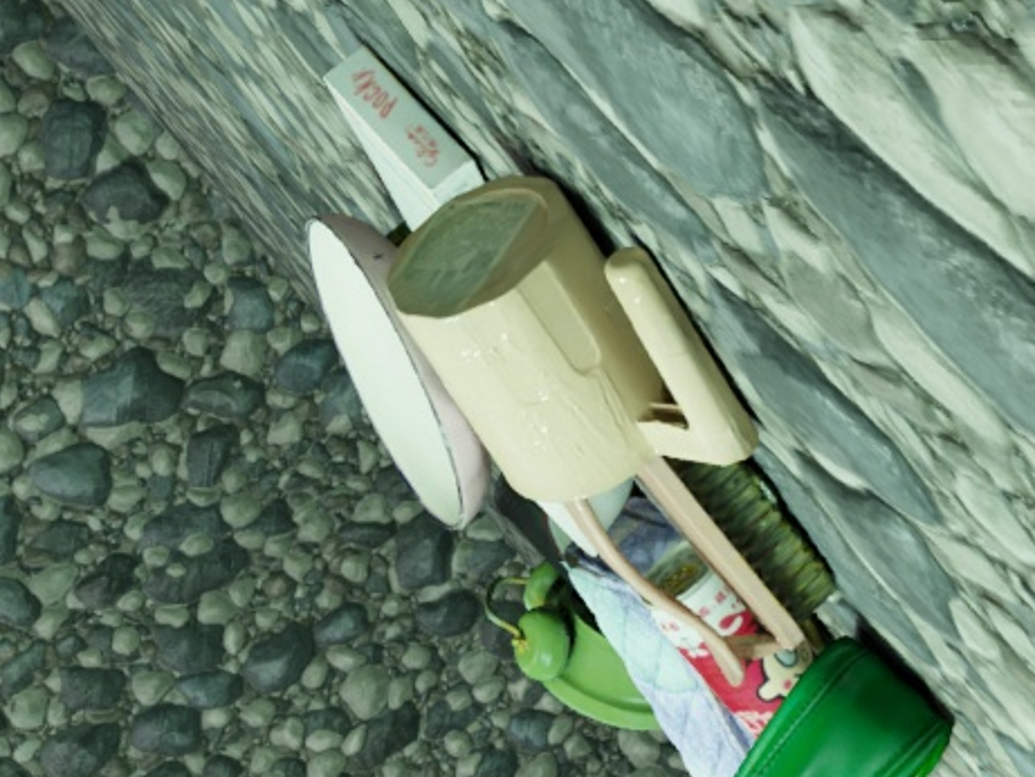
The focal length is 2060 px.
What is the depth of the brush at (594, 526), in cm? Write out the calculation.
Opposite edges: (579, 501), (827, 596)
Physical span across the line of sight ≈ 11.3 cm
Span in the image = √((827 - 579)² + (596 - 501)²) = 266 px
Depth = focal length × physical span / span in the image = 2060 × 11.3 / 266 = 87.5 cm
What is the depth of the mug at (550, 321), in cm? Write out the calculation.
Opposite edges: (456, 196), (638, 476)
Physical span across the line of sight ≈ 12.9 cm
Span in the image = √((638 - 456)² + (476 - 196)²) = 334 px
Depth = focal length × physical span / span in the image = 2060 × 12.9 / 334 = 79.6 cm
